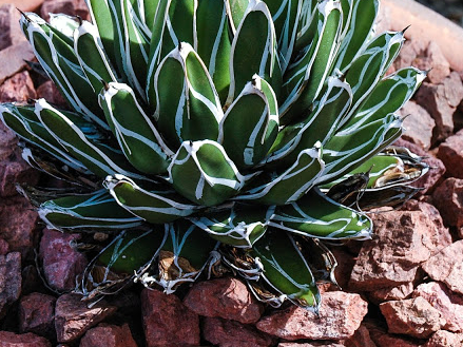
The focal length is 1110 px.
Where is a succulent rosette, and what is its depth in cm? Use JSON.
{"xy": [217, 110], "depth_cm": 72.7}
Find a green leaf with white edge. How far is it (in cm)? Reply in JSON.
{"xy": [127, 25], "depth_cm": 78.0}
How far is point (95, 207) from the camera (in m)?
0.777
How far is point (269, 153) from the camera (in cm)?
75.7
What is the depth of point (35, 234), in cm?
87.0
